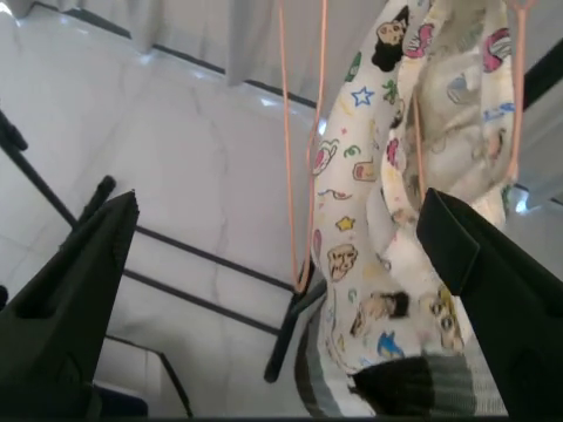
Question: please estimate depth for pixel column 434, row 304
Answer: I'd say 11.4in.

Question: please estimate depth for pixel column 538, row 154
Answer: I'd say 50.3in.

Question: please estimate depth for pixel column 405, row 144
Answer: I'd say 13.5in.

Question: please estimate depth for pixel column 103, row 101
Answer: I'd say 53.4in.

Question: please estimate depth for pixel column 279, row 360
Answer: I'd say 43.2in.

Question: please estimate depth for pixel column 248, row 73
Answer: I'd say 56.1in.

